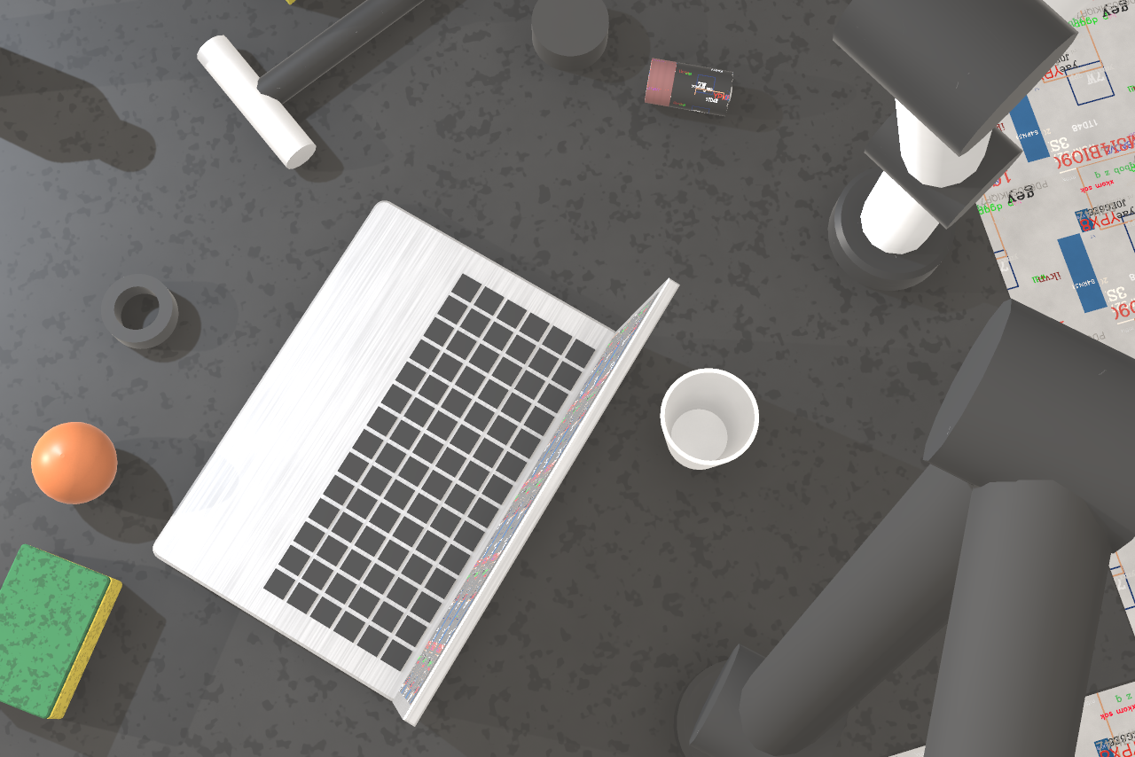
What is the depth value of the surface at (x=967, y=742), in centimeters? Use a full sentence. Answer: Along the camera's viewing axis, the surface at (x=967, y=742) is 54.0 cm out.
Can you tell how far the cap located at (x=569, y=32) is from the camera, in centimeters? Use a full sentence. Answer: Along the camera's viewing axis, the cap located at (x=569, y=32) is 116.4 cm out.
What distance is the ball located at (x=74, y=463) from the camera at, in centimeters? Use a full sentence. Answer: The image puts the ball located at (x=74, y=463) at a depth of 105.9 cm.
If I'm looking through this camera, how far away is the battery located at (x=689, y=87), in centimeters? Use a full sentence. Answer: Seen from the camera, the battery located at (x=689, y=87) lies at a depth of 115.1 cm.
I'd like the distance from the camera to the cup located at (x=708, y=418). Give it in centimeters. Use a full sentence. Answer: In this image, the depth of the cup located at (x=708, y=418) is roughly 112.4 cm.
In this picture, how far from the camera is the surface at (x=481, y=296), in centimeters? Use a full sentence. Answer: Relative to the camera, the surface at (x=481, y=296) sits at a depth of 113.3 cm.
